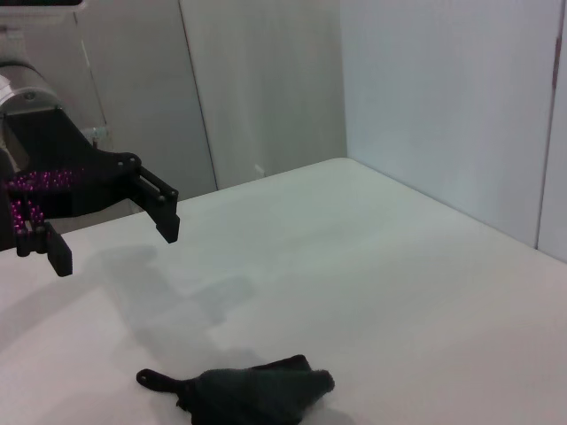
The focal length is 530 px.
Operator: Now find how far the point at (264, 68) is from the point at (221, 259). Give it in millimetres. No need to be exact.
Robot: The distance is about 884 mm.
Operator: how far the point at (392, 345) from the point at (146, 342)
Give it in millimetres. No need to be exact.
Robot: approx 232 mm
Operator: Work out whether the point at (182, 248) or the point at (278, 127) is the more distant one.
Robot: That would be the point at (278, 127).
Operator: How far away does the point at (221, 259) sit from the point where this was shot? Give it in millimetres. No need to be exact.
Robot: Approximately 637 mm.
